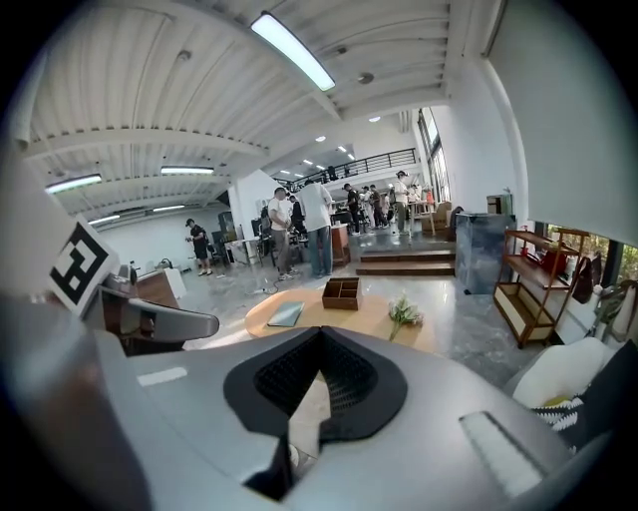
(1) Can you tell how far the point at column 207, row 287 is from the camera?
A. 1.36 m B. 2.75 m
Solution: B
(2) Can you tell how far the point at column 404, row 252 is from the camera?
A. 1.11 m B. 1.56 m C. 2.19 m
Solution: C
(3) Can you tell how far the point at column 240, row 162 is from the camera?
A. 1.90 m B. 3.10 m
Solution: B
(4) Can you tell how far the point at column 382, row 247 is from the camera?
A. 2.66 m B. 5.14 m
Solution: A
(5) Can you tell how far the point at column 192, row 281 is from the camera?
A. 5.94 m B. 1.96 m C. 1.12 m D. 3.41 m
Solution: D
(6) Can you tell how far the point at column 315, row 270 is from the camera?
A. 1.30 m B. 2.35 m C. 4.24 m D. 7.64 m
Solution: B
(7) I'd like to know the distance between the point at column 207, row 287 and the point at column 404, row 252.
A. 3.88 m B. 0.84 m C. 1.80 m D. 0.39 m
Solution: A
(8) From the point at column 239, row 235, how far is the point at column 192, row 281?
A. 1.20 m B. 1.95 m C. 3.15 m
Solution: B
